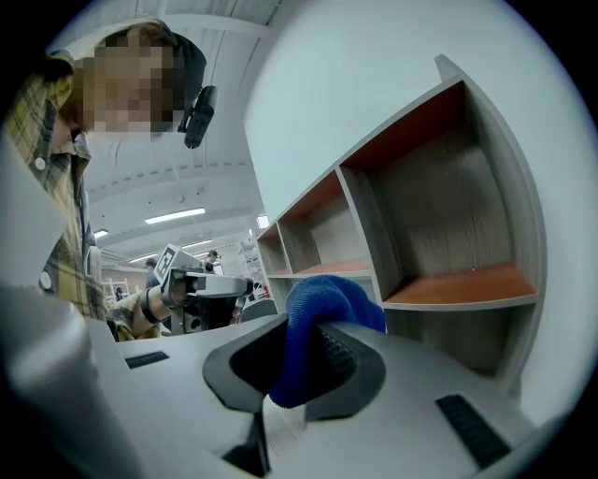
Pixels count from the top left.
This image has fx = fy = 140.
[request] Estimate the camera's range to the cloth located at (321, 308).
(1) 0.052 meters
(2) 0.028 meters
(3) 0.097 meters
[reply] 3
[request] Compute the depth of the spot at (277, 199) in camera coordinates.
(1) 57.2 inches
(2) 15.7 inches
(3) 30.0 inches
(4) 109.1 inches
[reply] 3
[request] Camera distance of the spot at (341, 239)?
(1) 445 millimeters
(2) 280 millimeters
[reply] 1
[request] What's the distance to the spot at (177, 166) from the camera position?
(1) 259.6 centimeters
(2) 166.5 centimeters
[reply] 2
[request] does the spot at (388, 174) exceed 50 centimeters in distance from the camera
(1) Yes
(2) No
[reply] 2
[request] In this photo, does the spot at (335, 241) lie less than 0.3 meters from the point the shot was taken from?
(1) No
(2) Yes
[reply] 1
